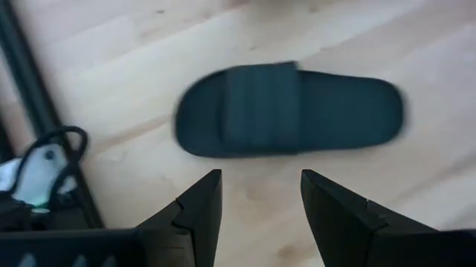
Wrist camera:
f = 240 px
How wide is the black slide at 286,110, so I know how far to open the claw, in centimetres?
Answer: About 8.4 centimetres across.
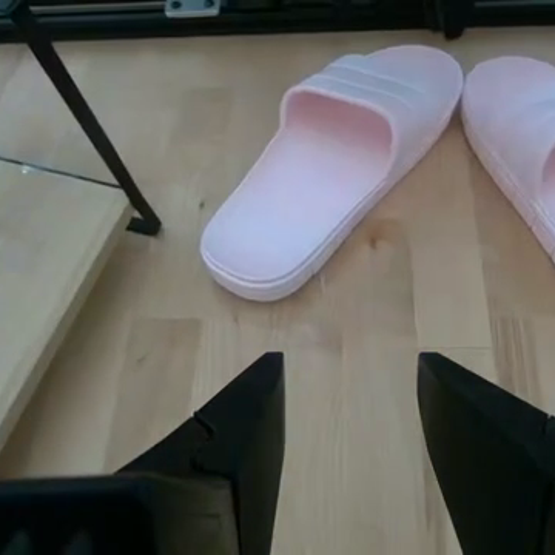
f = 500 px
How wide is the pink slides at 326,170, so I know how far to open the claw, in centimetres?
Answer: About 9.5 centimetres across.
